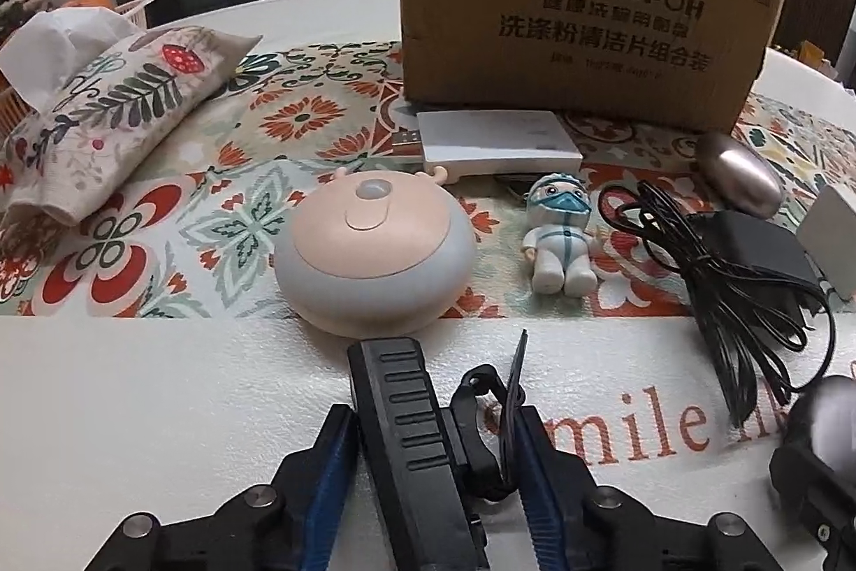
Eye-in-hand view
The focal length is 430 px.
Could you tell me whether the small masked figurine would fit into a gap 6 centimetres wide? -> yes
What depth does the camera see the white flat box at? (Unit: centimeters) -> about 18.5 centimetres
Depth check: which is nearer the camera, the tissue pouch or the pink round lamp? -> the pink round lamp
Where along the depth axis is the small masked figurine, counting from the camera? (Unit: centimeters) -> about 14.9 centimetres
